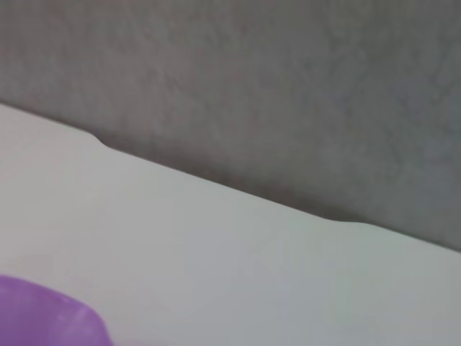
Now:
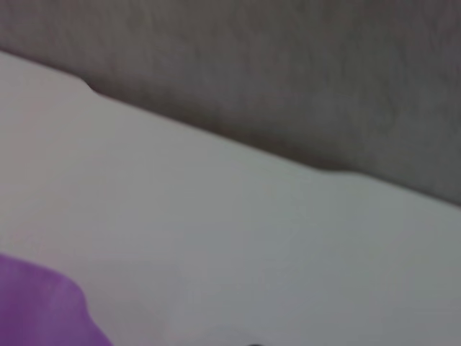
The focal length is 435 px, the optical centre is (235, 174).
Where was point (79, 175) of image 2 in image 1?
[89, 219]
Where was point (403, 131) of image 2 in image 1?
[409, 179]
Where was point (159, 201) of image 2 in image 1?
[169, 245]
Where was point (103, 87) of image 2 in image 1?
[112, 141]
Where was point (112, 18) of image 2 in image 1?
[126, 75]
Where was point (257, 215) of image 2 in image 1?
[269, 260]
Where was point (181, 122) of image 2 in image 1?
[188, 174]
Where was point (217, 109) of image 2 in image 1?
[225, 160]
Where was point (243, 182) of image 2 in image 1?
[252, 228]
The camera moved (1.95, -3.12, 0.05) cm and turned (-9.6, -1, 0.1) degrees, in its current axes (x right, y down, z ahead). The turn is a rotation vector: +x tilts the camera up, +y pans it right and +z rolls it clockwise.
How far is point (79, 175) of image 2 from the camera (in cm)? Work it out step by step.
In image 1: (89, 219)
Lens distortion: small
With the camera's turn undone = (89, 219) rotated by (9.6, 1, -0.1) degrees = (98, 146)
Shift in y = 146 - 175 = -29 px
Pixels from centre = 146 - 174 = -28 px
Depth = (focal length * move down - pixels from centre * move ahead) / shift = (435 * (-3.12) - (-28) * 0.05) / (-29) = (-1357.2 - (-1.4)) / (-29) = -1355.8 / (-29) = 46.8 cm
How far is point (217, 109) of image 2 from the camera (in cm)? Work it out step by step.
In image 1: (225, 160)
Lens distortion: small
With the camera's turn undone = (225, 160) rotated by (9.6, 1, -0.1) degrees = (232, 86)
Shift in y = 86 - 109 = -23 px
Pixels from centre = 86 - 174 = -88 px
Depth = (focal length * move down - pixels from centre * move ahead) / shift = (435 * (-3.12) - (-88) * 0.05) / (-23) = (-1357.2 - (-4.4)) / (-23) = -1352.8 / (-23) = 58.8 cm
